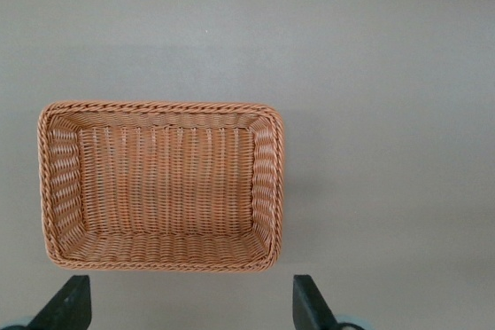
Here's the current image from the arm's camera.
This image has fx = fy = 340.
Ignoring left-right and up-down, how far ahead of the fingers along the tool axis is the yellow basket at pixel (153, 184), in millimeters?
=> 372 mm
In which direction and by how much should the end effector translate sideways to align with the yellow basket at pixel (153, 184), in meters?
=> left: 0.085 m
